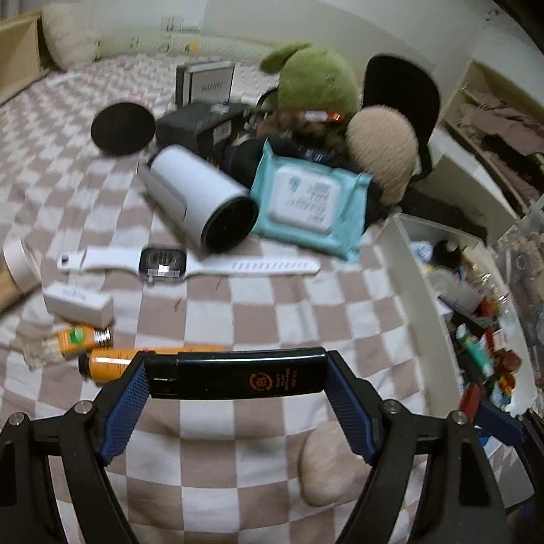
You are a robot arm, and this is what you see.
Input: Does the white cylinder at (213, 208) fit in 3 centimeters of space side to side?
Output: no
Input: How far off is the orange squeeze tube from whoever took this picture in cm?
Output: 16.1
